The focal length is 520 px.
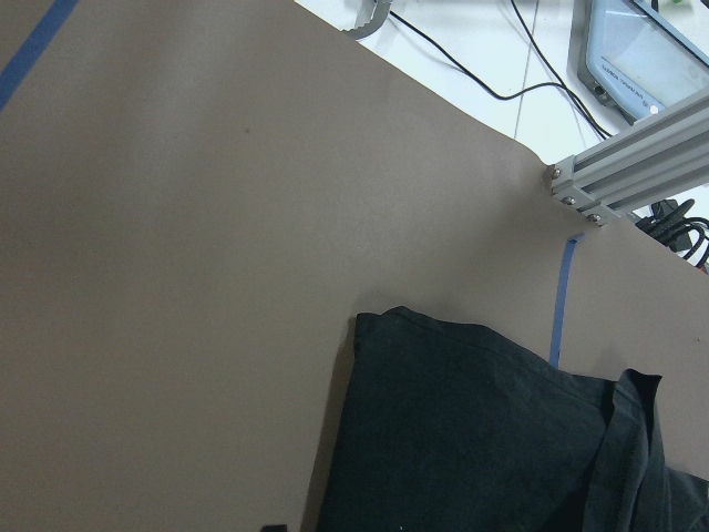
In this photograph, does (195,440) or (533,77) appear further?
(533,77)

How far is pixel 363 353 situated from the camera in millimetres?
317

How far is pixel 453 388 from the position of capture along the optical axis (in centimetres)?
34.4

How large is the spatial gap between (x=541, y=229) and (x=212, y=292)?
277 mm

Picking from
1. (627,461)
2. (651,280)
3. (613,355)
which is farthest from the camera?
(651,280)

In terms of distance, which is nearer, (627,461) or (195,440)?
(195,440)

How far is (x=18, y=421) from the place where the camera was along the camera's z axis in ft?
0.764

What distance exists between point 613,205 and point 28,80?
1.407 ft

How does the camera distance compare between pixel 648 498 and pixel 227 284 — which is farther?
pixel 648 498

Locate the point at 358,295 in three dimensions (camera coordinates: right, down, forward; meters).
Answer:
(0.002, 0.017, 0.334)

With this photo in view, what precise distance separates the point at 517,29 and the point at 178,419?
0.631 metres

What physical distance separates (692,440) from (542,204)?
25.2 cm

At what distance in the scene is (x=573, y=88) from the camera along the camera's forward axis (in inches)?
26.99

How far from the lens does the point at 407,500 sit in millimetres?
304

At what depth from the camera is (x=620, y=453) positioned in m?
0.394

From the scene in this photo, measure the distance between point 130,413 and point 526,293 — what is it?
0.961ft

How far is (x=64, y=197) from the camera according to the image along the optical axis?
26.6cm

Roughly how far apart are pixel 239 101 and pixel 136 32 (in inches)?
2.75

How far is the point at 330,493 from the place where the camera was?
11.16 inches

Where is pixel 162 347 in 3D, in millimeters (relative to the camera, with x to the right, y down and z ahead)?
(-101, 41, 270)

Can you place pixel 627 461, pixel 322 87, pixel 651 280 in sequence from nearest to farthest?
pixel 322 87
pixel 627 461
pixel 651 280

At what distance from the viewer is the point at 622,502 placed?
1.230 ft

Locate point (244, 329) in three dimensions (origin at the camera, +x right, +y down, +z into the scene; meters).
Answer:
(-0.063, 0.034, 0.293)
